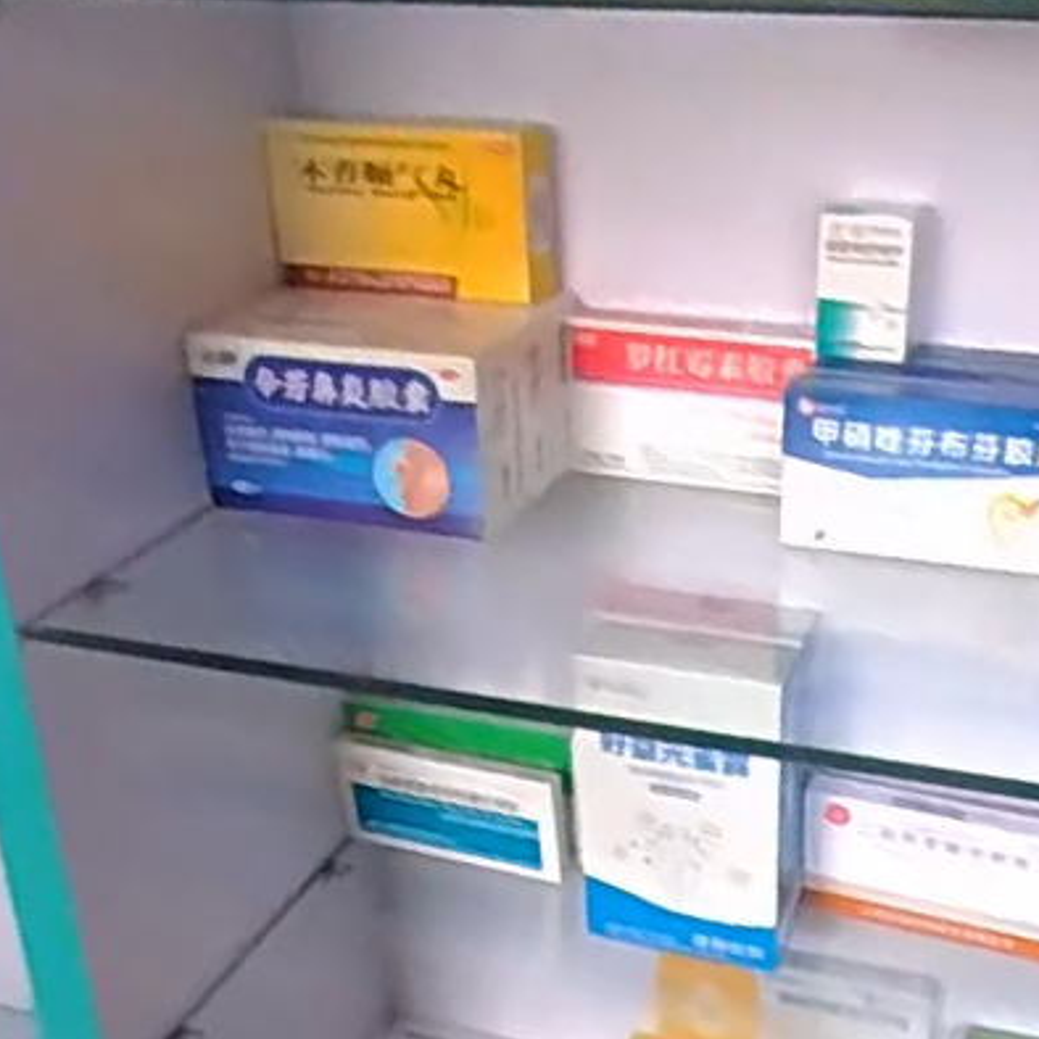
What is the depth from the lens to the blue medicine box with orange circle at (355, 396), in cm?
67.9
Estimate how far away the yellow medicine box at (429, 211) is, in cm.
68.6
